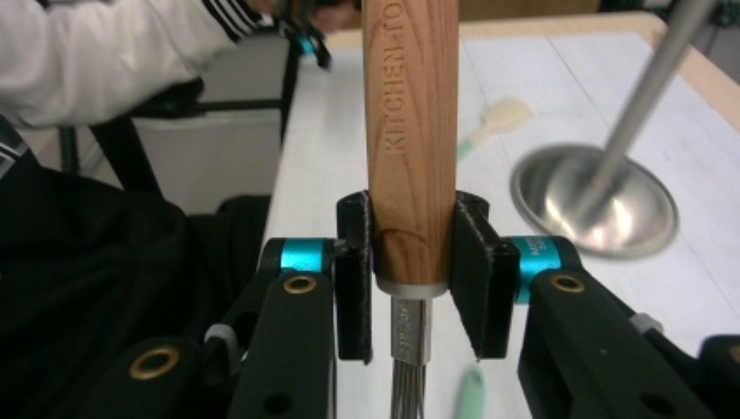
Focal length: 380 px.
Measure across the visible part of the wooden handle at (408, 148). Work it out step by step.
Actual size ≈ 2.2 cm
Edge pixels: (369, 148), (454, 148)
Size in the image = 454 − 369 = 85 px
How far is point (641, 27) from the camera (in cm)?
59.5
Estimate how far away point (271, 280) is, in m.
0.079
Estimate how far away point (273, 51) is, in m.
1.853
